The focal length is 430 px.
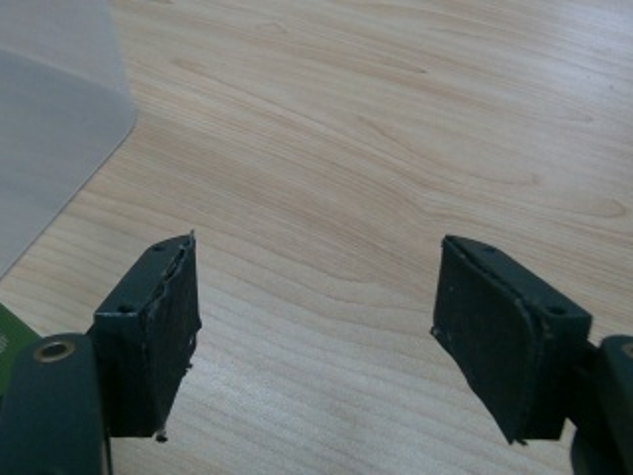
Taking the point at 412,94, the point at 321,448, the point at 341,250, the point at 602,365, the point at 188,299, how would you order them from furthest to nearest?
the point at 412,94 > the point at 341,250 > the point at 321,448 > the point at 188,299 > the point at 602,365

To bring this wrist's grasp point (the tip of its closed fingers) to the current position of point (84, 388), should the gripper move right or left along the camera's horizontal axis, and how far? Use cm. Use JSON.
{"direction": "left", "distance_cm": 3.0}

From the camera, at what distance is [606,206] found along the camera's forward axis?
22.5 cm

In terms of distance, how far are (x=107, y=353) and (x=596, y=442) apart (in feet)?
0.245

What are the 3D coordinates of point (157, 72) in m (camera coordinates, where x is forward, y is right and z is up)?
(0.245, -0.094, 0.097)

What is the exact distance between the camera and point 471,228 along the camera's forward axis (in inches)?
8.21

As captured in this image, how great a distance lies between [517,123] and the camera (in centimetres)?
25.2

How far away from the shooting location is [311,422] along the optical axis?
0.506 ft

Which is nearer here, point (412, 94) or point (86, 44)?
point (86, 44)

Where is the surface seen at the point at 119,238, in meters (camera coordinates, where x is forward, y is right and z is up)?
(0.184, -0.088, 0.000)

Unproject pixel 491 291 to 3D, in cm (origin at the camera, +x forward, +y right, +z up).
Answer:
(8.3, 3.2, -1.0)

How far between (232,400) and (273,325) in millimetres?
33

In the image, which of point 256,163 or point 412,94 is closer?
point 256,163

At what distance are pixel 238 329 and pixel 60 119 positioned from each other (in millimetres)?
114

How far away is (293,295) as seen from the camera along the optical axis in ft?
0.589

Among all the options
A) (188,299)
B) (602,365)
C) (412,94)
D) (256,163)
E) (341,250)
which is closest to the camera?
(602,365)

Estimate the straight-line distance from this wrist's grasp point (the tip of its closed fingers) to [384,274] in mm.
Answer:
84

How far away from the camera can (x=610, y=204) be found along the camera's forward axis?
0.742ft

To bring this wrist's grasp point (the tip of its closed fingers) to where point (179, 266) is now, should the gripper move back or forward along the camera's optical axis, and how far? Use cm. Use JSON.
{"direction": "back", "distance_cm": 2.7}

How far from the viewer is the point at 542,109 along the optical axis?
0.261m

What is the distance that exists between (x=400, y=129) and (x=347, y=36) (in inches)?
3.41

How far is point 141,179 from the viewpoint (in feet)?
0.665

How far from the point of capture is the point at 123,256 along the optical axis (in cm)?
18.0

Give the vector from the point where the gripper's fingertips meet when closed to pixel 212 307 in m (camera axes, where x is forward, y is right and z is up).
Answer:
(0.060, -0.042, -0.022)

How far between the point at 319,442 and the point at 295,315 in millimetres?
48

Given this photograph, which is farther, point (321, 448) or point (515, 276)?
point (321, 448)

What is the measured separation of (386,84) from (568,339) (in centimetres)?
21.7
